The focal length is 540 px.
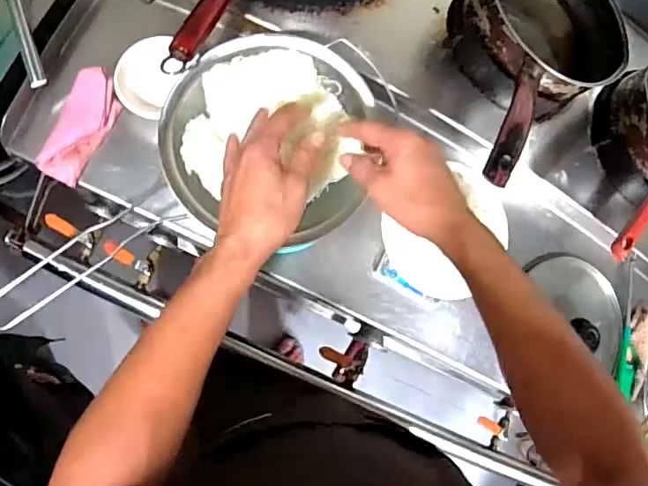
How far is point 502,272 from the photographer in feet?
1.312

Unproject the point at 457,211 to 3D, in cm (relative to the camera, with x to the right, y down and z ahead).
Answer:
(10.6, -2.6, 42.3)

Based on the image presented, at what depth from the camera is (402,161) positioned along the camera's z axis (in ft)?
1.434

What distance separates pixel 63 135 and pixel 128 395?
0.432 metres

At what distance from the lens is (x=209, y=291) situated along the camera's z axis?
1.320 ft

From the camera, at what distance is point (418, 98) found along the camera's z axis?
750 mm

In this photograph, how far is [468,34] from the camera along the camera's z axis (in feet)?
2.300

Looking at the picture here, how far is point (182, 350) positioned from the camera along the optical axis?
384 mm

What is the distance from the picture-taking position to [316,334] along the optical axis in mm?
1383

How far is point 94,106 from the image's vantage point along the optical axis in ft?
2.105

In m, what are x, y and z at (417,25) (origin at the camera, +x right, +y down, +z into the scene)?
(0.138, -0.319, 0.740)

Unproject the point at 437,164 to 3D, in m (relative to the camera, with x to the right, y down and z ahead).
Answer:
(0.093, -0.066, 0.438)

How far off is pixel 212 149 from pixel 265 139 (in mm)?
181

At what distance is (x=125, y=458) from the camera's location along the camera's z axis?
0.336 m
